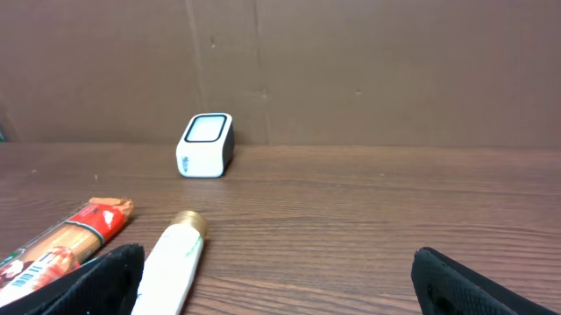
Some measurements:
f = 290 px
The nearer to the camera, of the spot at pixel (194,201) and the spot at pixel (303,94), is the spot at pixel (194,201).
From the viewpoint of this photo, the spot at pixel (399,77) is 551 millimeters away.
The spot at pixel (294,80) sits 597 millimeters from the camera.
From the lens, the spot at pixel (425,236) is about 360 millimeters away.
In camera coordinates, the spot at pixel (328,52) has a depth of 559 millimeters.
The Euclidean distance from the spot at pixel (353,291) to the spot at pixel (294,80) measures 429 millimeters.
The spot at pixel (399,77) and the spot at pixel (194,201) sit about 447 millimeters from each other.
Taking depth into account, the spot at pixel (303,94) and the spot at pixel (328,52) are 97 millimeters apart.
